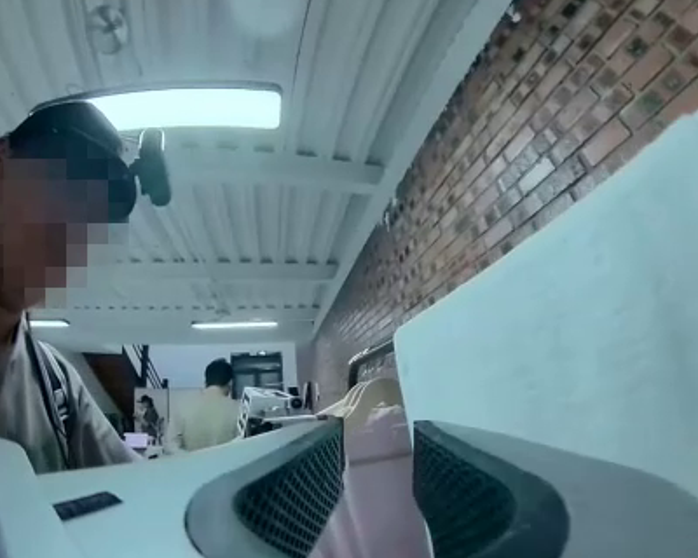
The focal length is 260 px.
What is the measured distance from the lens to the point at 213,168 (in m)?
1.430

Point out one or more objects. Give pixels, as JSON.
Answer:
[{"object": "cloth", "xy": [651, 349]}]

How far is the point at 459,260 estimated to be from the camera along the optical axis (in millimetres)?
858

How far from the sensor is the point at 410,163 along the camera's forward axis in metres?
1.186

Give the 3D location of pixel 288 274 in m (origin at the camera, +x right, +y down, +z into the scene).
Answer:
(-0.634, -0.047, 2.784)

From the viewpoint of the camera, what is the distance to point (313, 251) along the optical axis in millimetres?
2645

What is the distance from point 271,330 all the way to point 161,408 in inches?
129.86

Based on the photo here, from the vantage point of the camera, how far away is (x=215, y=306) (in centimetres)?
348.9

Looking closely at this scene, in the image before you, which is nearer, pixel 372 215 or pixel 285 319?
pixel 372 215

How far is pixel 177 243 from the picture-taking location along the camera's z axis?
87.11 inches

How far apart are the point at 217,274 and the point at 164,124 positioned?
1.870 meters

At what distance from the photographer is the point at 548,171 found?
20.29 inches

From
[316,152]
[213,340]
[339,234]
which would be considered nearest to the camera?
[316,152]

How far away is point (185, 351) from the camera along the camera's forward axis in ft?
16.337

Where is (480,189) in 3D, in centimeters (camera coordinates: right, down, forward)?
(40.8, -28.8, 75.3)

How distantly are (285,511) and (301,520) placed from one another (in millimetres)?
10

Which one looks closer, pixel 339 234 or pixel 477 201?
pixel 477 201

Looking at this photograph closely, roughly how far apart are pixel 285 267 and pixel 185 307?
1.825 m
